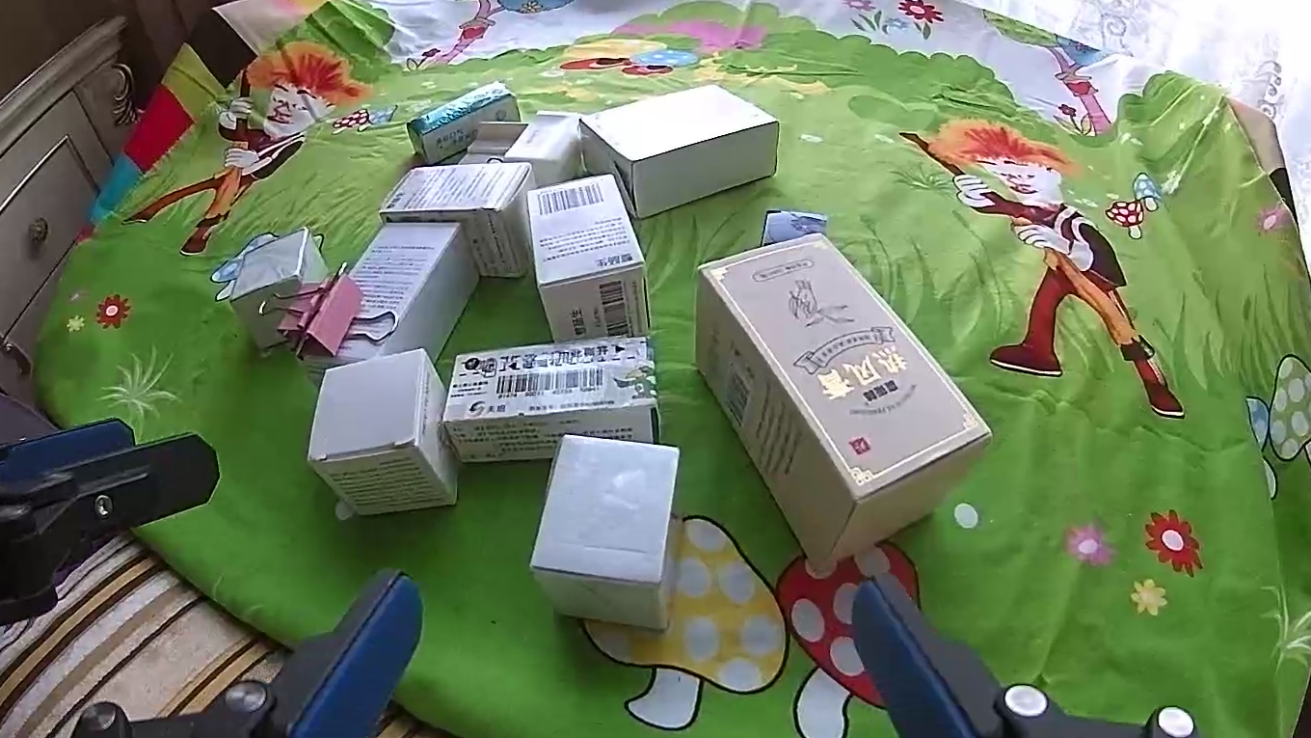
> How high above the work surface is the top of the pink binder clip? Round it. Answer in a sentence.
The top of the pink binder clip is 2 in above the work surface.
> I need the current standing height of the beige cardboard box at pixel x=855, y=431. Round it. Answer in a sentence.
In this pose, the height of the beige cardboard box at pixel x=855, y=431 is 2 in.
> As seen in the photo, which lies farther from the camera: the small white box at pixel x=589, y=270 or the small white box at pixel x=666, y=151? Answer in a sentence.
In this photo, of the small white box at pixel x=589, y=270 and the small white box at pixel x=666, y=151, the more distant one is the small white box at pixel x=666, y=151.
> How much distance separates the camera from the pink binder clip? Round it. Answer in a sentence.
The camera sees the pink binder clip at a depth of 8 in.
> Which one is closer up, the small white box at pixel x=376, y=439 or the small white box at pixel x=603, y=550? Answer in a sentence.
Depth-wise, of the small white box at pixel x=376, y=439 and the small white box at pixel x=603, y=550, the nearer is the small white box at pixel x=603, y=550.
